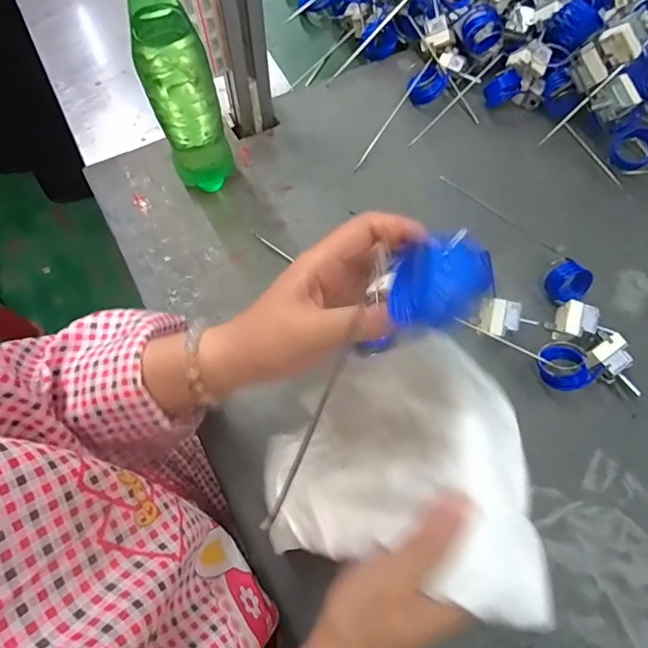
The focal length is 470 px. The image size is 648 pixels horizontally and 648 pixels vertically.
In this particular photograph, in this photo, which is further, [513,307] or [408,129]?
[408,129]

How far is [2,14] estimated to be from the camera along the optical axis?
1132 mm

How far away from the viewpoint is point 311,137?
568 mm

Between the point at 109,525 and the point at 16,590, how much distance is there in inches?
1.89

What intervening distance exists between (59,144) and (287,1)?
3.624 feet

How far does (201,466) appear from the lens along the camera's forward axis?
0.523m

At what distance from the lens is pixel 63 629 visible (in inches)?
7.92

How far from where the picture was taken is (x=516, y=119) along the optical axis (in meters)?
0.581

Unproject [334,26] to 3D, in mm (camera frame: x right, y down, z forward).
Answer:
(15, -415, 659)

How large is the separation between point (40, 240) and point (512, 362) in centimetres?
131.9

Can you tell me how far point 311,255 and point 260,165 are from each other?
1.098ft

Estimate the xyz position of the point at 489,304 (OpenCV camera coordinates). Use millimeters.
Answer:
(159, -19, 453)

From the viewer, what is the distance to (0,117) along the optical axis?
138.0 cm

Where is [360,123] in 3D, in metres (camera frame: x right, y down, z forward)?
(0.044, -0.241, 0.570)

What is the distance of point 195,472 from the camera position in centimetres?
52.3

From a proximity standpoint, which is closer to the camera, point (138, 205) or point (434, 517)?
point (434, 517)

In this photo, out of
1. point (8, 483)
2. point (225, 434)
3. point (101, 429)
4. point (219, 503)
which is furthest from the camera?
point (219, 503)

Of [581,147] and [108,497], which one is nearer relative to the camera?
[108,497]

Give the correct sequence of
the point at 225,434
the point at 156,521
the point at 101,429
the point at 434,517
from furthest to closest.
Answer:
1. the point at 225,434
2. the point at 101,429
3. the point at 156,521
4. the point at 434,517

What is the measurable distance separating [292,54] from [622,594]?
0.741 m

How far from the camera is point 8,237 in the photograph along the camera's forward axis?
4.265ft

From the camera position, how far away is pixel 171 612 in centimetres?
26.0

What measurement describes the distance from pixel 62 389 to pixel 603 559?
0.448m
